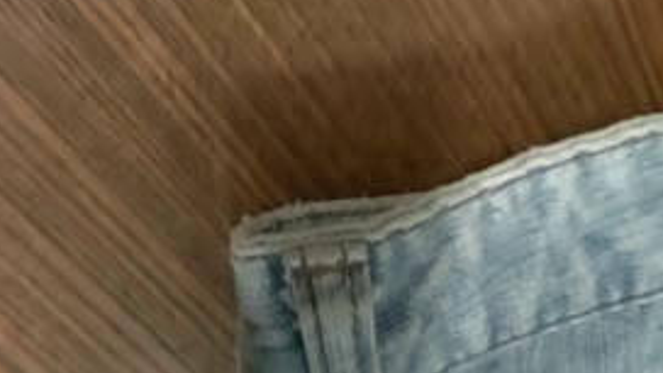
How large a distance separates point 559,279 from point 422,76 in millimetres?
48

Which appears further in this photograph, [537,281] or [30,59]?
[537,281]

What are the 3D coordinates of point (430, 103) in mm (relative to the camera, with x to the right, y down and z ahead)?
(17, -15, 138)

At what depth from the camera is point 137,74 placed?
0.409ft

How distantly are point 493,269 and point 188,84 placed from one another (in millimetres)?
64

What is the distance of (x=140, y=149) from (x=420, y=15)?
0.05 m

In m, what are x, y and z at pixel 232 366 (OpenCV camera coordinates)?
(-0.018, 0.033, 0.148)

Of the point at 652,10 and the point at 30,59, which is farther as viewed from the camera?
the point at 652,10

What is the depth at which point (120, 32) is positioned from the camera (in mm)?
122

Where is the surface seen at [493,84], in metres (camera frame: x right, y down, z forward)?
(0.029, -0.018, 0.140)

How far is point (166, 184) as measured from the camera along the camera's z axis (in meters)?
0.13

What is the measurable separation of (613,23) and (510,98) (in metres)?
0.02

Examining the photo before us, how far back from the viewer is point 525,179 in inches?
5.57

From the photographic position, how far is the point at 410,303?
0.14 metres

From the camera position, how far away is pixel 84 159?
0.419ft

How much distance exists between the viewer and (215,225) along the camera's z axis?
0.450 feet

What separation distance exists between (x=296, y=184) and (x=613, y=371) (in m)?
0.08

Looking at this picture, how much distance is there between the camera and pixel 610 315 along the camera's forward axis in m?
0.16

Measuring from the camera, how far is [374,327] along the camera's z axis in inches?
5.65

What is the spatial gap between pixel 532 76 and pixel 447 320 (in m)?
0.05
